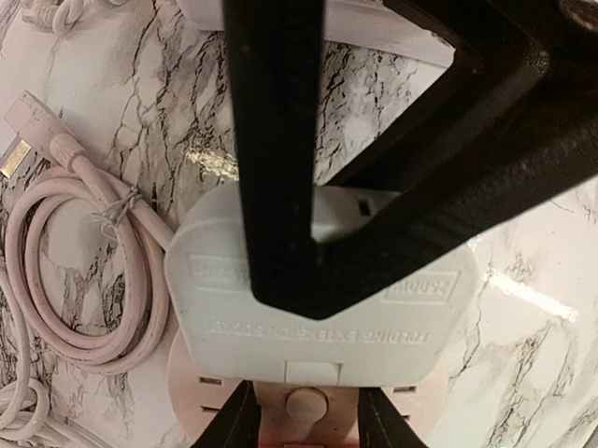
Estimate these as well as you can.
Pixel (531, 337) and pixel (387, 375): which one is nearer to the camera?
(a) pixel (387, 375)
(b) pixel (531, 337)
a
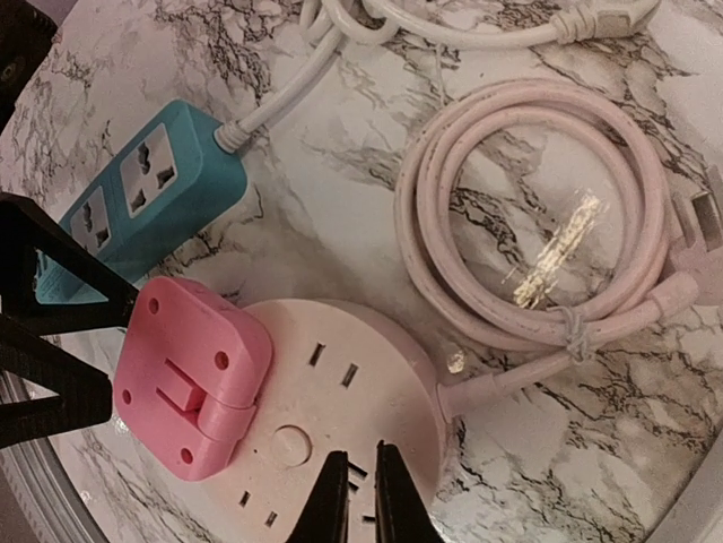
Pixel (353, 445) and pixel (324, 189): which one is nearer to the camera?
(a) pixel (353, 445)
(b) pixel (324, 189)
a
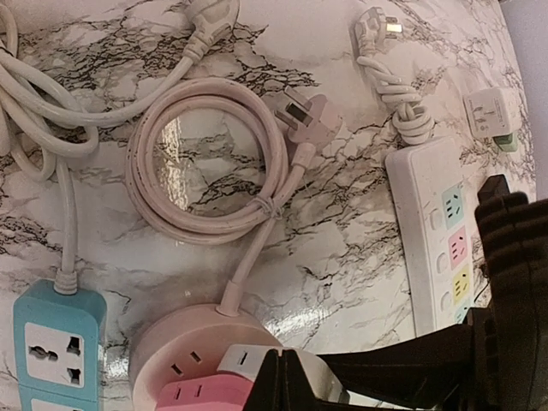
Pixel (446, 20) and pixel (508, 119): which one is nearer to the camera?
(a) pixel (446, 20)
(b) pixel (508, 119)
b
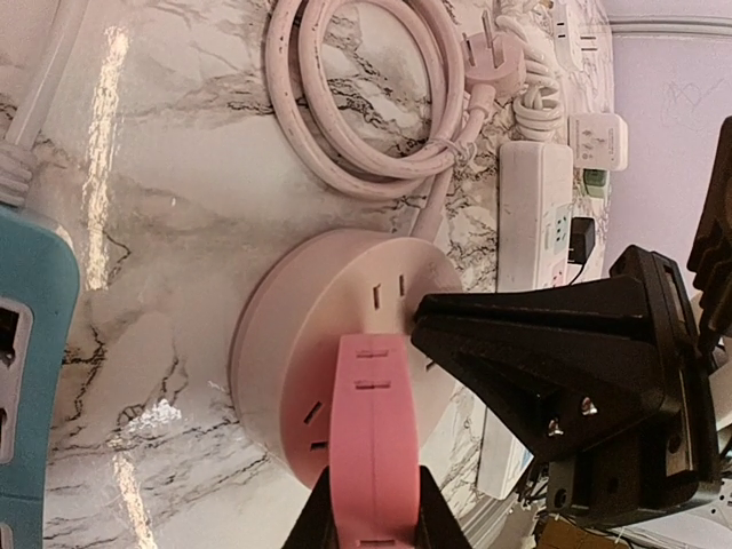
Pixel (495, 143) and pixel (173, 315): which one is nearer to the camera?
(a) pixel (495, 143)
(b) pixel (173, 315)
b
